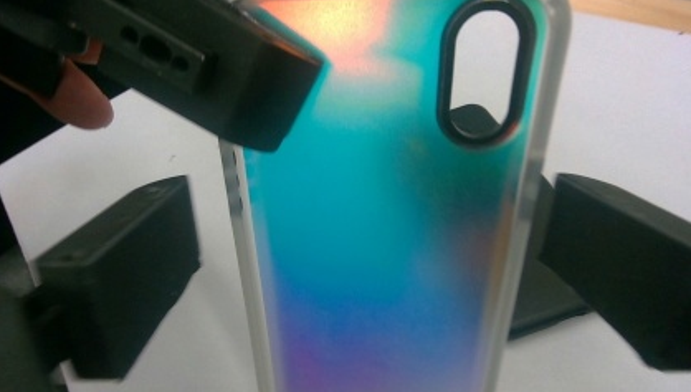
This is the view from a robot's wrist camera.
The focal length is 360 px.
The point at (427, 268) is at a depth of 9.2 cm.
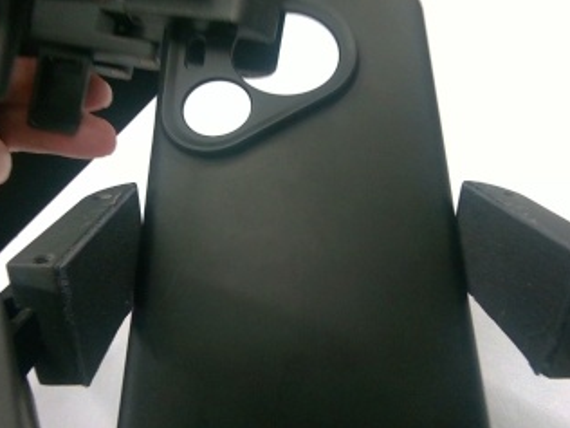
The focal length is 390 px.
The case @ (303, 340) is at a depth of 7.8 cm.
